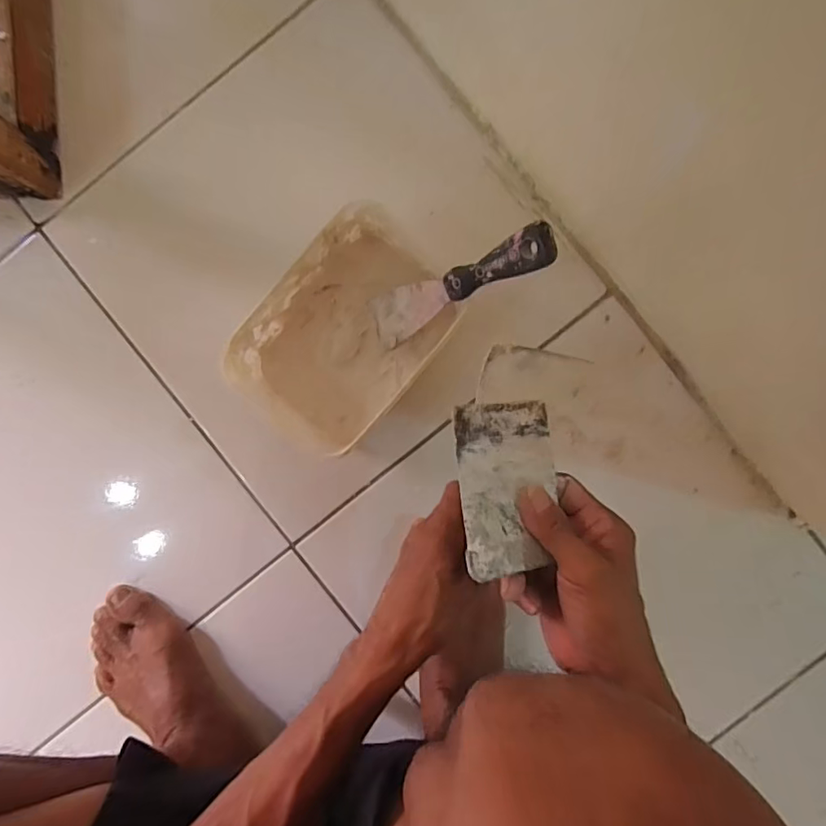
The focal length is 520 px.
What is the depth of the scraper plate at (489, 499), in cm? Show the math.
Edges: (500, 404), (516, 575)
True size ≈ 10.9 cm
Size in pixels = √((516 - 500)² + (575 - 404)²) = 172 px
Distance from the camera = focal length · true size / size in pixels = 520 · 10.9 / 172 = 33.0 cm
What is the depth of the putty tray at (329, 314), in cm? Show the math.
Edges: (414, 253), (273, 421)
True size ≈ 19.8 cm
Size in pixels = √((414 - 273)² + (421 - 253)²) = 219 px
Distance from the camera = focal length · true size / size in pixels = 520 · 19.8 / 219 = 47.0 cm
